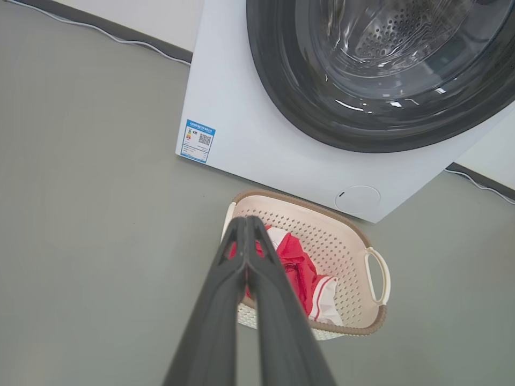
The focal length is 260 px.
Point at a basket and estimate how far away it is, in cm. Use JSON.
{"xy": [335, 244], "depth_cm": 59.1}
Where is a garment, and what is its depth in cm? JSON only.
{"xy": [314, 286], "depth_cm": 51.5}
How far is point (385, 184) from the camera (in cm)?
68.5
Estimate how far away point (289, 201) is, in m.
0.557
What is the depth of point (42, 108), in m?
0.698
